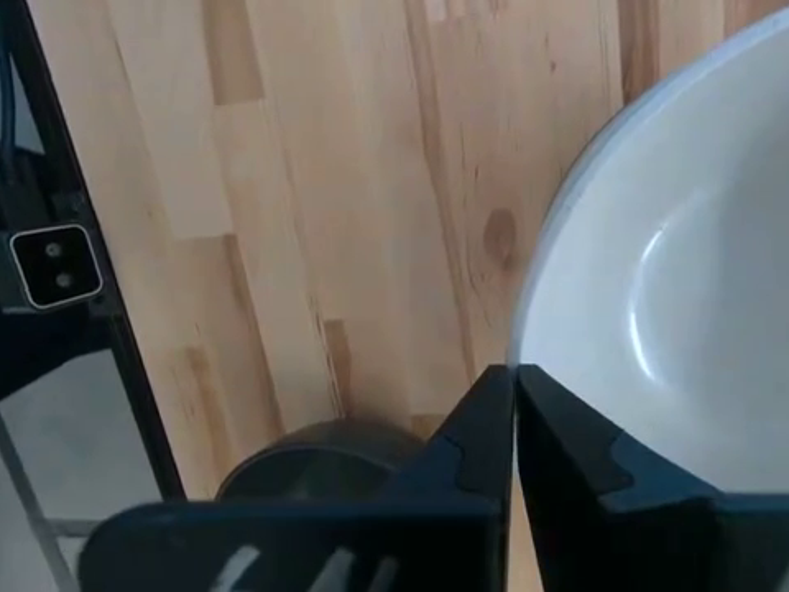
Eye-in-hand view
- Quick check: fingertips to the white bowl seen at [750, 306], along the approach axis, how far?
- Looks like 4.1cm.
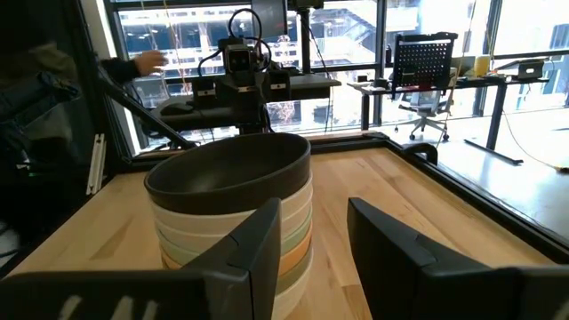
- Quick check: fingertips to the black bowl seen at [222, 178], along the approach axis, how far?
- Looks like 20.3cm.
